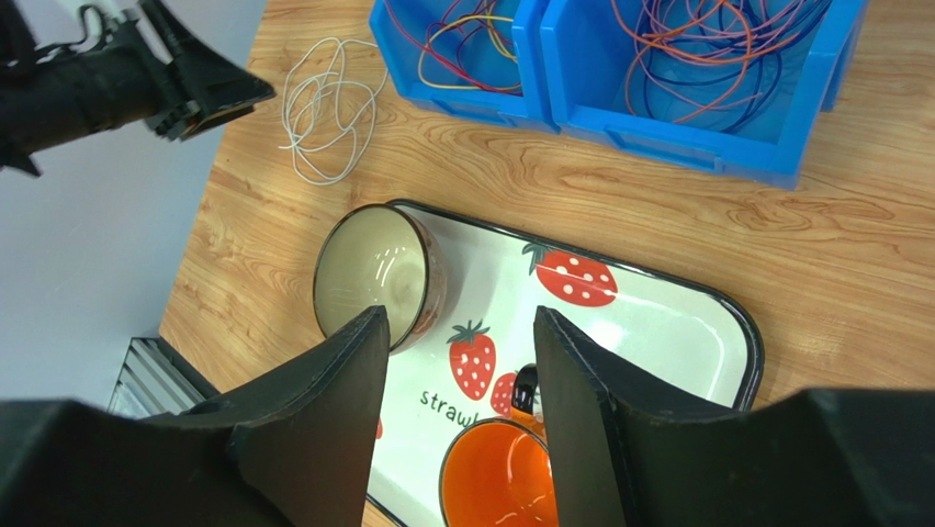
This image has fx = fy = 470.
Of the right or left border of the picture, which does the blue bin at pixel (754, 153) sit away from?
Left.
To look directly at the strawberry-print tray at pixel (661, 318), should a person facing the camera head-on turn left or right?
Left.
